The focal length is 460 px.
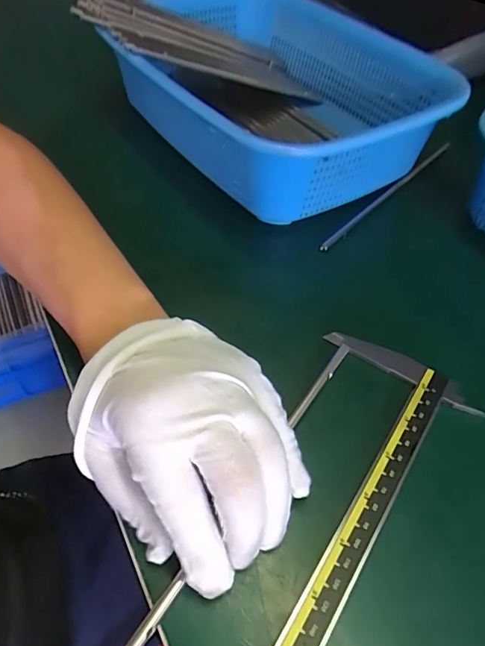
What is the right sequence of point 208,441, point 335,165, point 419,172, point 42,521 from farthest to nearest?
point 419,172
point 42,521
point 335,165
point 208,441

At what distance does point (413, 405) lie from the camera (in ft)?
0.819

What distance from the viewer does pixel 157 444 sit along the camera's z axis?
0.575ft

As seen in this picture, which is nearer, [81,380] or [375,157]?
[81,380]

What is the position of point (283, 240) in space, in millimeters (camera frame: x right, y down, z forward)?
(30, -60, 335)

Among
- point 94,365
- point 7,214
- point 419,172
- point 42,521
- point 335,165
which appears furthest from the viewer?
point 419,172

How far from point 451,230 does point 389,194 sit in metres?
0.058

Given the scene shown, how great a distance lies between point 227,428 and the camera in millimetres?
180

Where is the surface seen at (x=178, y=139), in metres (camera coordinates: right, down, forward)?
(-0.050, -0.142, 0.358)

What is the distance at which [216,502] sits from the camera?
0.176 m

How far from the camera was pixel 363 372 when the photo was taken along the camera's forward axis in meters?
0.268

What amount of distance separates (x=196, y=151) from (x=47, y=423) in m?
0.862

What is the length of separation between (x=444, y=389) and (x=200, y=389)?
149 mm

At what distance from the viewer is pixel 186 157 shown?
36.9cm

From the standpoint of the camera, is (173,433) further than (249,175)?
No

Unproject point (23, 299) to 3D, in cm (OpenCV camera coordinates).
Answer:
(-48.1, -5.1, 99.1)

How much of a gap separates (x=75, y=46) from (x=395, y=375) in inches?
21.99

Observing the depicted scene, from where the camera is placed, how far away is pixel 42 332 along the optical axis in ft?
2.984

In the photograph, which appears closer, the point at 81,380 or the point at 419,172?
the point at 81,380

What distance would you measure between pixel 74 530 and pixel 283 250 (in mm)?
282

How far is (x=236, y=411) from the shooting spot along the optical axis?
187 mm

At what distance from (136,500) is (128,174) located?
40.5cm

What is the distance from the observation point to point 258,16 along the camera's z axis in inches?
17.20
